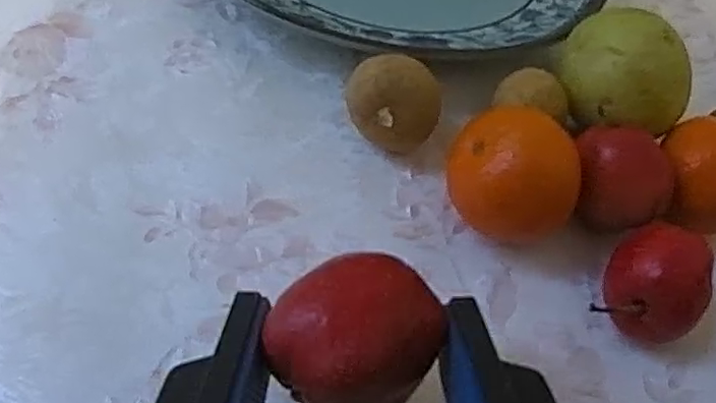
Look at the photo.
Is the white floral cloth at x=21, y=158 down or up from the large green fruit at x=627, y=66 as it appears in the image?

down

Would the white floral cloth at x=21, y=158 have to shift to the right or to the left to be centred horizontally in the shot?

right

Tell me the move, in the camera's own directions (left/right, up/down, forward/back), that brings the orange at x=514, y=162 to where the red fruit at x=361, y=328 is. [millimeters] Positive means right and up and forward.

-38, -27, -47

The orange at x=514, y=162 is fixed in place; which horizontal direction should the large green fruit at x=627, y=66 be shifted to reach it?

left

